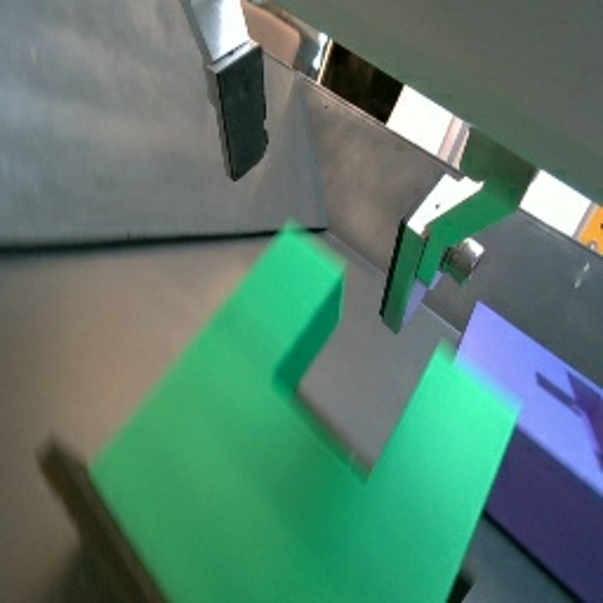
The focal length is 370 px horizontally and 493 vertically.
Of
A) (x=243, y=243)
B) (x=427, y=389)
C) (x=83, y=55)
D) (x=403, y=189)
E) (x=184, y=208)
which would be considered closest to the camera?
(x=427, y=389)

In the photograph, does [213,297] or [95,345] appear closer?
[95,345]

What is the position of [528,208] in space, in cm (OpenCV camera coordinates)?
(35.8, -10.6, 55.8)

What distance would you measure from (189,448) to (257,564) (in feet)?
0.111

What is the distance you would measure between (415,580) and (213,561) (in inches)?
2.21

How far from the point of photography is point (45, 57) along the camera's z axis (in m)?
0.259

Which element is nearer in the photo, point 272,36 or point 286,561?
point 286,561

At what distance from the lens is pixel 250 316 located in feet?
0.449

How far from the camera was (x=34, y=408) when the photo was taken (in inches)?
6.27

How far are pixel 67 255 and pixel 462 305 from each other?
18.66 inches

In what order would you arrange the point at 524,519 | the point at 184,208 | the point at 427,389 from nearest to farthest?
the point at 427,389, the point at 524,519, the point at 184,208

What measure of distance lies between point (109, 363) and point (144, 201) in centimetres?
14.2

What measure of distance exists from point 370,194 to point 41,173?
43.9cm

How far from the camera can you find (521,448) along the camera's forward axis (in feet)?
0.735

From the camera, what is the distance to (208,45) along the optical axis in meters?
0.132

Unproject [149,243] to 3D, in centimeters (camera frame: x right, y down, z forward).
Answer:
(-12.3, -3.6, 30.9)

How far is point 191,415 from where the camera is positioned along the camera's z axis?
0.398ft

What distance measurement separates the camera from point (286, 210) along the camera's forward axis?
49.4cm

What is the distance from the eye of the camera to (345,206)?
22.99 inches

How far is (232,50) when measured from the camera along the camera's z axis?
0.451ft

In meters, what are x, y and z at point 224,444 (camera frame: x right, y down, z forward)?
(-0.022, 0.034, 0.117)

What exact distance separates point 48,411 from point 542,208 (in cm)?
63.4

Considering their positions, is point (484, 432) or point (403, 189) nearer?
point (484, 432)
